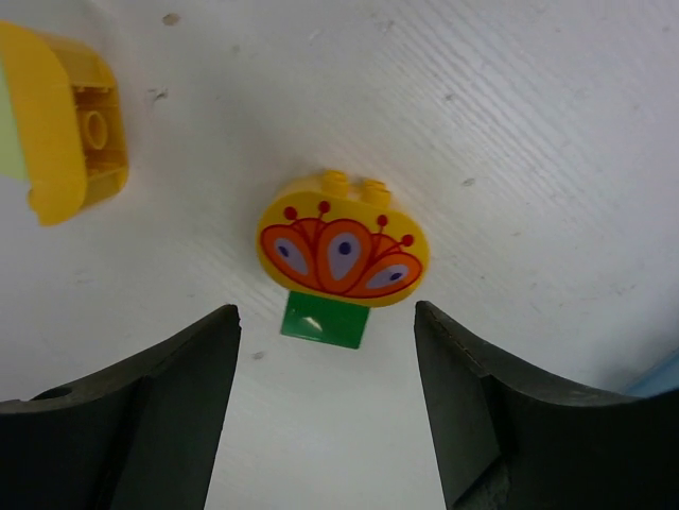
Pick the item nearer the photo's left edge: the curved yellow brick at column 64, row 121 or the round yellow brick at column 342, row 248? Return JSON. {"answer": "the curved yellow brick"}
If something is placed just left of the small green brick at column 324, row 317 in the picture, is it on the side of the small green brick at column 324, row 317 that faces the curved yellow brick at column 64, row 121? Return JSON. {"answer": "yes"}
